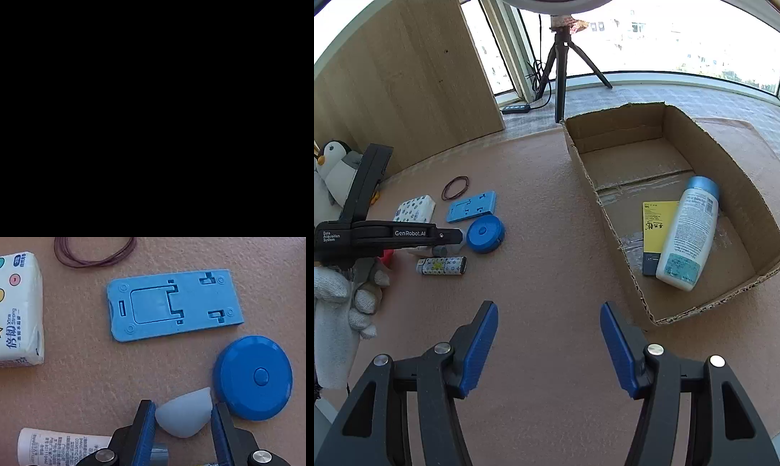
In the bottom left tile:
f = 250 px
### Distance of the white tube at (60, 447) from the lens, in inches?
The camera is 3.9 inches from the white tube at (60, 447).

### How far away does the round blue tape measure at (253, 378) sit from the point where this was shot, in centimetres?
Close to 13.4 centimetres.

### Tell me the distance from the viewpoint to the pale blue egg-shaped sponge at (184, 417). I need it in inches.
Roughly 4.8 inches from the viewpoint.

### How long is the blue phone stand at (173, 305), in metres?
close to 0.077 metres

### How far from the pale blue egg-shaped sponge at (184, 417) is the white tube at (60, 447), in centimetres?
About 6.3 centimetres apart.

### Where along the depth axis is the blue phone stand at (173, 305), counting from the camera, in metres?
Estimated at 0.139 metres.

